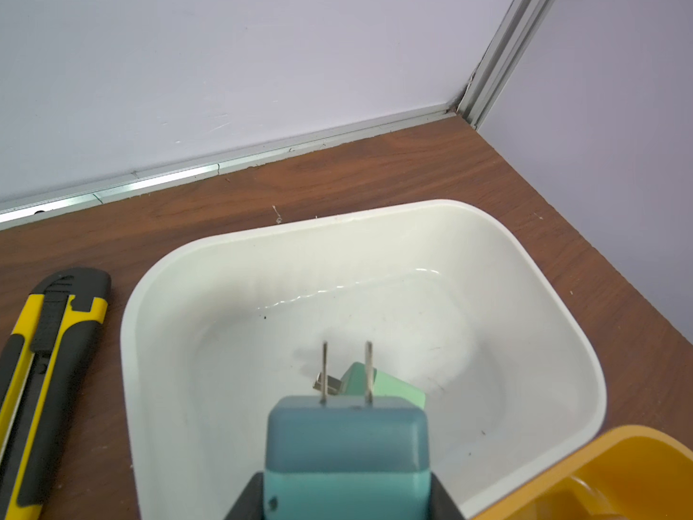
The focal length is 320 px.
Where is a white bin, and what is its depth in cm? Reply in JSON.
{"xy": [420, 278], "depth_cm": 26.3}
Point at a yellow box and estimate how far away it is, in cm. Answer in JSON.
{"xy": [635, 475], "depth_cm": 19.5}
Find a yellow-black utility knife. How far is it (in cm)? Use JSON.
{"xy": [23, 425], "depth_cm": 15.9}
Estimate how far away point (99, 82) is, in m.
0.216
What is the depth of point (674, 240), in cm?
34.0
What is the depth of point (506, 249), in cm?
22.4
